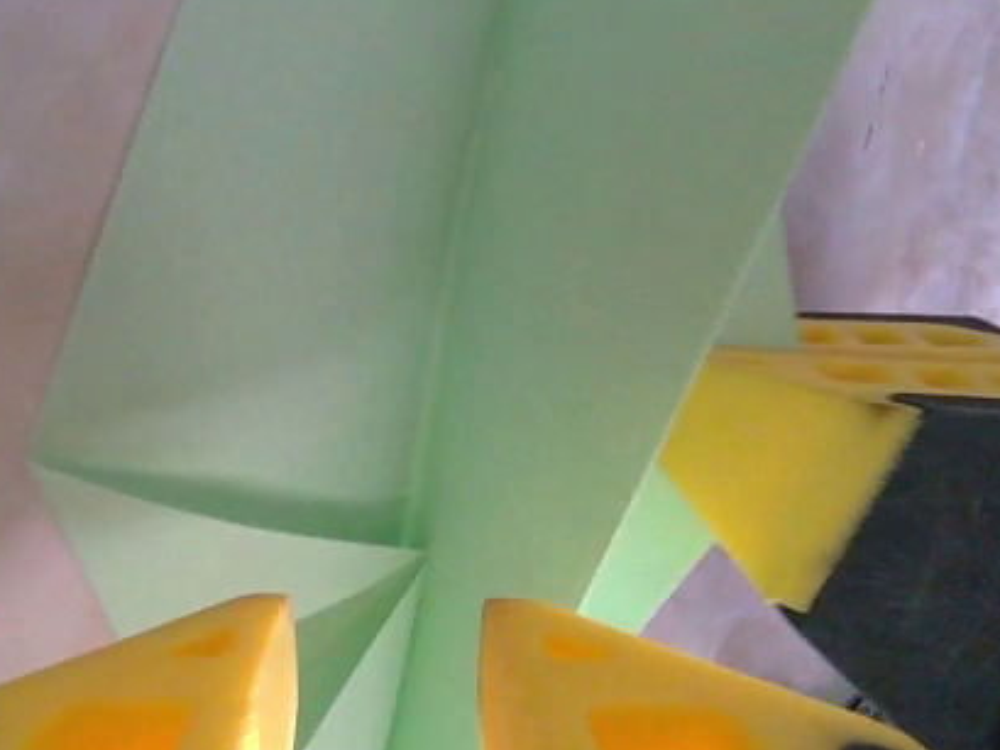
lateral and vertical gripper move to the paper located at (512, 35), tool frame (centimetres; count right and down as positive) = 2, -5
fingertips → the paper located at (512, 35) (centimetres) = 8
